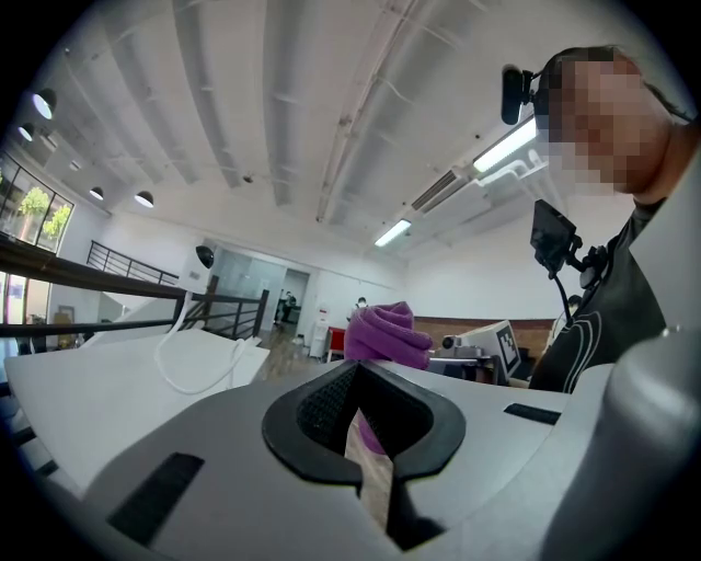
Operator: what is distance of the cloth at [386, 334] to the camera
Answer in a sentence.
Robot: Measured from the camera, the cloth at [386, 334] is 0.14 metres away.
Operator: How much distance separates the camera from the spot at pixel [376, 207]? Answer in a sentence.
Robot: The camera is separated from the spot at pixel [376, 207] by 3.69 metres.
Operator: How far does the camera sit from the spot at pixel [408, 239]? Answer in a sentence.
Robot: The distance from the camera to the spot at pixel [408, 239] comes out to 4.18 metres.
